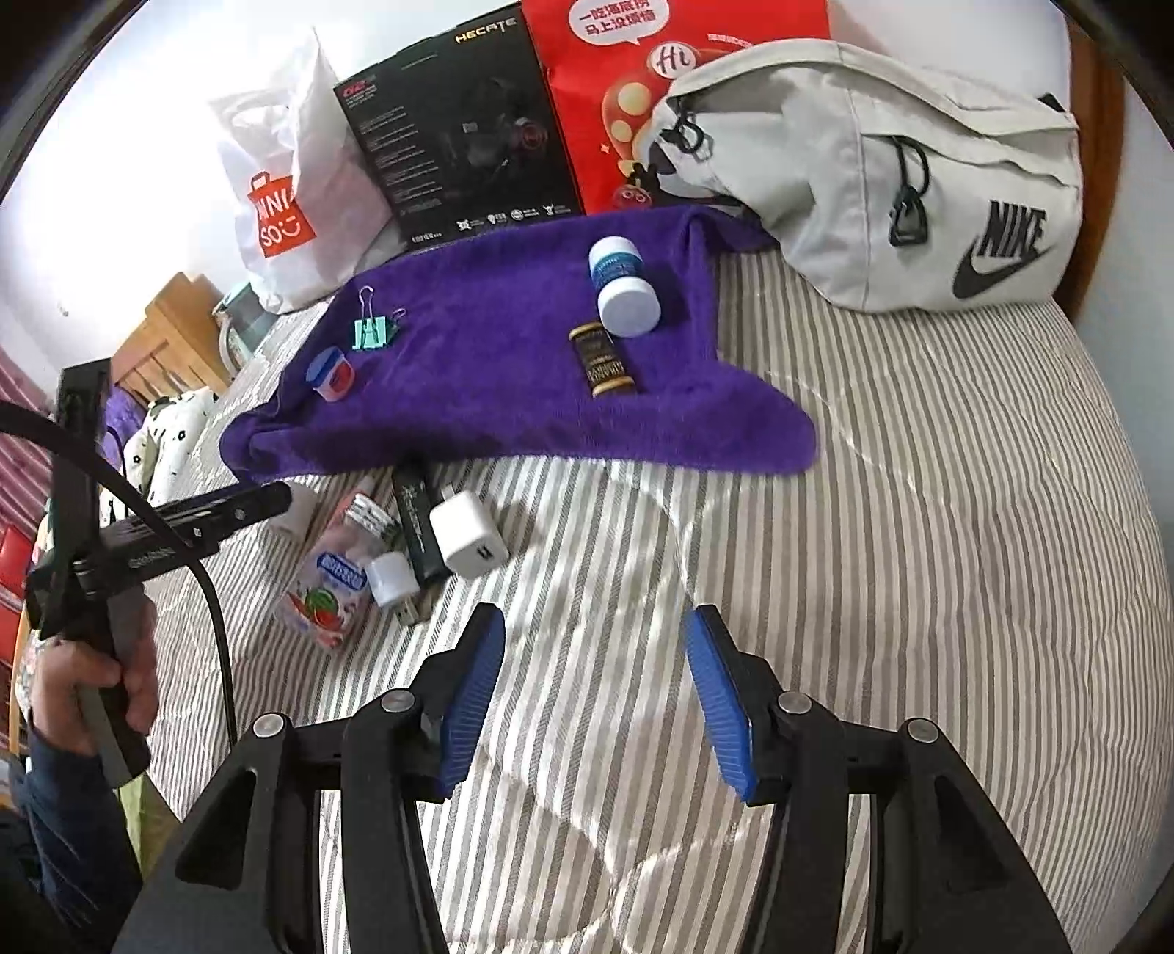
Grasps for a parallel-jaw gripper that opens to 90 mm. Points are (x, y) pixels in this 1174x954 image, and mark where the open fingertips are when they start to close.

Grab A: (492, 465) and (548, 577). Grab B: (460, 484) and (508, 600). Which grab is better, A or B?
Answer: B

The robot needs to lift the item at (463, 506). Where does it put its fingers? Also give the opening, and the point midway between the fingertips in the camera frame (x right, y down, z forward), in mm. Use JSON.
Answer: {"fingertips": [[435, 563], [518, 517]], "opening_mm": 48, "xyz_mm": [-58, 20, 211]}

